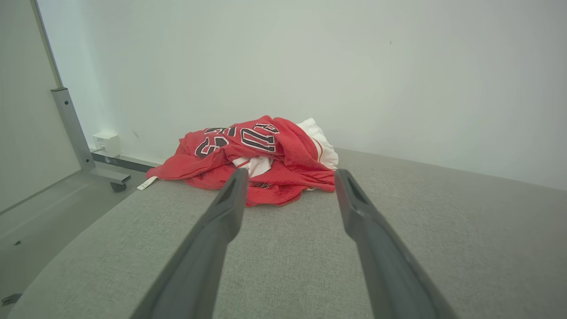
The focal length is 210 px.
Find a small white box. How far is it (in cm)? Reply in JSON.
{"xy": [106, 142], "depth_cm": 79.8}
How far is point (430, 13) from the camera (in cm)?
49.5
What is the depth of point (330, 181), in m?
0.33
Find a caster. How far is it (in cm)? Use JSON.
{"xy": [119, 187], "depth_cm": 74.4}
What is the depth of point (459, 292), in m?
0.21
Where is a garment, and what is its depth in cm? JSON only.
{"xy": [266, 155], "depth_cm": 31.8}
